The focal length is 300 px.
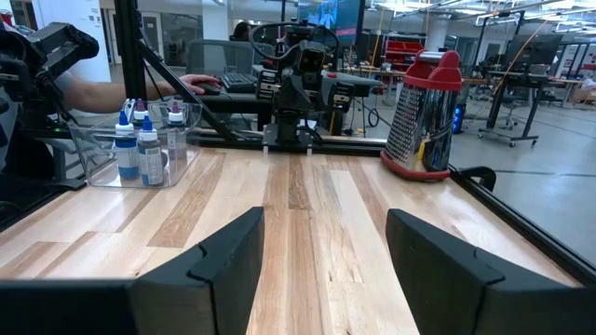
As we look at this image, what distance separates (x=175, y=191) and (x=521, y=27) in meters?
4.994

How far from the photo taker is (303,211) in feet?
1.597

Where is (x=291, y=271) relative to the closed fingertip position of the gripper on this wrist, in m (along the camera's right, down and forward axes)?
(-0.019, 0.101, 0.244)

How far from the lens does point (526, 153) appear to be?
347.2 cm

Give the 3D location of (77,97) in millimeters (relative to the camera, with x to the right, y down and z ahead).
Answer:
(-551, -182, 746)

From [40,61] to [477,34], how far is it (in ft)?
16.155

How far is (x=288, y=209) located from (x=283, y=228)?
0.178ft

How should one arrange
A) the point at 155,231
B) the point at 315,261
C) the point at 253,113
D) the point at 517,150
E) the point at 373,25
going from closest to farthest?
the point at 315,261 → the point at 155,231 → the point at 253,113 → the point at 517,150 → the point at 373,25

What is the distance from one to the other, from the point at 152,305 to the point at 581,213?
3.164 meters

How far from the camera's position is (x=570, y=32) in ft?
12.400

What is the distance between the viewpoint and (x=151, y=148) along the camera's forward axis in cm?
49.1

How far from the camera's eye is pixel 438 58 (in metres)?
0.588

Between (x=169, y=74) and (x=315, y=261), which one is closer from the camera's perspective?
(x=315, y=261)

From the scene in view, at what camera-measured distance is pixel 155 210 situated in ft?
1.493

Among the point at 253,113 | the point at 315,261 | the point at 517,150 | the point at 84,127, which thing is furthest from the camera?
the point at 517,150

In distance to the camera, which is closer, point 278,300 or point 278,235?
point 278,300

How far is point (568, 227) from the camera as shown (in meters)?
2.096

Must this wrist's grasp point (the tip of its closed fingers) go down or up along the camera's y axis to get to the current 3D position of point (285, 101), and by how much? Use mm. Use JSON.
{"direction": "up", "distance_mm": 145}

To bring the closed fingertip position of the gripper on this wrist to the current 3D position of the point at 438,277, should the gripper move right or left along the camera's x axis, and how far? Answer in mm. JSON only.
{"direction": "right", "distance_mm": 24}

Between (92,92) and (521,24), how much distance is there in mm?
5020

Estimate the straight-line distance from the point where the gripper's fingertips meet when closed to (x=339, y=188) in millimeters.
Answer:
472

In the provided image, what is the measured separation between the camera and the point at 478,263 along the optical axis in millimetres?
66

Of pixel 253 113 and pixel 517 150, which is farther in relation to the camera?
pixel 517 150

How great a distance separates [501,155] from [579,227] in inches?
54.64

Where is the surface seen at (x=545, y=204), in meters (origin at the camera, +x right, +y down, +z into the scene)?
(1.997, 0.278, 2.412)

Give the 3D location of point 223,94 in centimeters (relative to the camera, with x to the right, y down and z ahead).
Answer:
(-27.8, -28.2, 112.4)

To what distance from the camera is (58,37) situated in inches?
28.46
